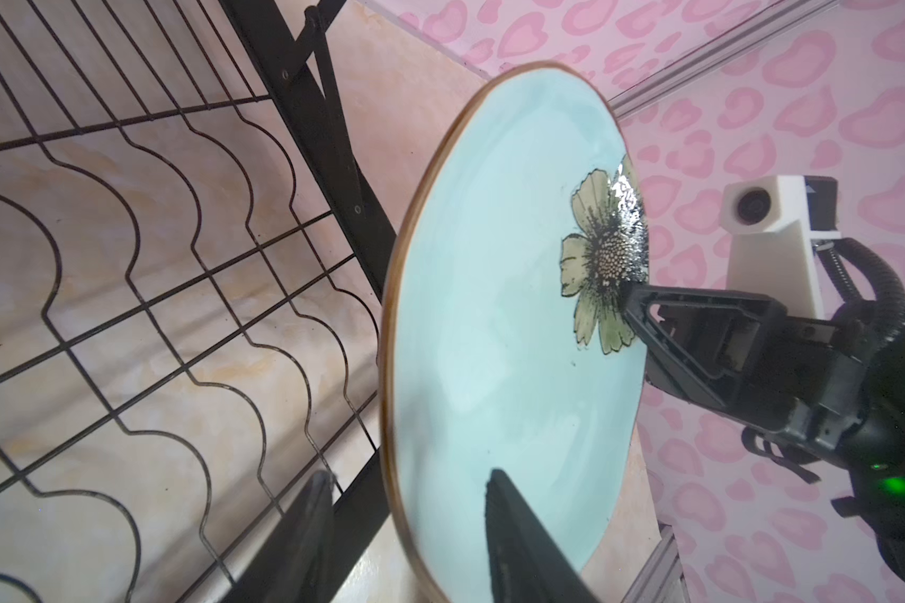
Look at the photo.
1. Looking at this frame, how far are the fingertips from the cream floral plate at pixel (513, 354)?
66 mm in a straight line.
2. For alignment with the dish rack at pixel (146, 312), is a left correction of the hand required? Reply YES or NO.
YES
3. How far does the camera sit from the dish rack?
Its depth is about 202 mm.
